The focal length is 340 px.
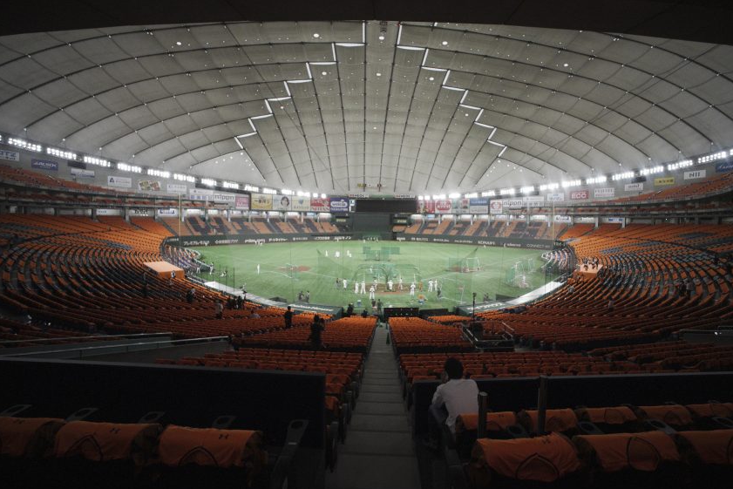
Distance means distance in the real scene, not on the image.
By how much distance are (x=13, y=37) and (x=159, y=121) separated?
1630 cm

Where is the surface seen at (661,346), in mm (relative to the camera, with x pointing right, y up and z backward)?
(6961, -2384, -7683)

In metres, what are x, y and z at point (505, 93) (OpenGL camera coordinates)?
(15.23, 16.55, -35.33)

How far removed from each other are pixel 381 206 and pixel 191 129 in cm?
3609

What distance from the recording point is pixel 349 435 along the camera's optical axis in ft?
15.4

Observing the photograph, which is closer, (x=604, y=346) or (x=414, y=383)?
(x=414, y=383)

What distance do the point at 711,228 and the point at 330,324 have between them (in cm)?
3882

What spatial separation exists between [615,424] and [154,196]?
5946 centimetres

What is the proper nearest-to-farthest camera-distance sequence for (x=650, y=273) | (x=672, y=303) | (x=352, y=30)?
(x=672, y=303) → (x=650, y=273) → (x=352, y=30)

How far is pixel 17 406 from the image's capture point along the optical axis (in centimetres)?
288

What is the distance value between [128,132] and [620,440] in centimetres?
5071

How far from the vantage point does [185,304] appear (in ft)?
55.5

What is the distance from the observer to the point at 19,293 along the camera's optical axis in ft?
47.5

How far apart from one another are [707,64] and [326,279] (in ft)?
114

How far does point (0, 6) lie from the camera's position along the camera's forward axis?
469cm

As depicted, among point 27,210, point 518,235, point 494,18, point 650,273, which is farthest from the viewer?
point 518,235

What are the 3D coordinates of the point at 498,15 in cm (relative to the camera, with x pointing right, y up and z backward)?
(193, 336, -467)

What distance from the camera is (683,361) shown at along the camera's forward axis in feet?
18.9

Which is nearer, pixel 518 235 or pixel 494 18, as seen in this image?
pixel 494 18

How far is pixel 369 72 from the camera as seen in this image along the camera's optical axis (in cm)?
3519

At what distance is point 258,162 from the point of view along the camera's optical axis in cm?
5700

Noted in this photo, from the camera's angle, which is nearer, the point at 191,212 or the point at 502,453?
the point at 502,453

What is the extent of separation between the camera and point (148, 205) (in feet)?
167
